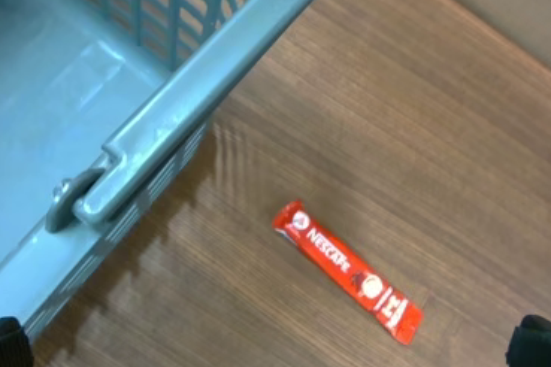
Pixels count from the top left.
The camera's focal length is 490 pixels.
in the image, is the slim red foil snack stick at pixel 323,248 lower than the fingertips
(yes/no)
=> No.
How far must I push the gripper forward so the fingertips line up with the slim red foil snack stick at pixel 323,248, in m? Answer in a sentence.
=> Along where the gripper points, the separation between its tips and the slim red foil snack stick at pixel 323,248 is 0.279 meters.
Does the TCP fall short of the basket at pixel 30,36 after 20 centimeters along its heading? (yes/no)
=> yes
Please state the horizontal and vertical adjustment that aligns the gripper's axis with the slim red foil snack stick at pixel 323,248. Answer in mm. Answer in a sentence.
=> To line the gripper up with the slim red foil snack stick at pixel 323,248 in its own frame, it should move 43 millimeters to the right and 172 millimeters down.
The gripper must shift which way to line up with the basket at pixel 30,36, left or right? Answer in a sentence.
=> Relative to the gripper, the basket at pixel 30,36 is on the left.
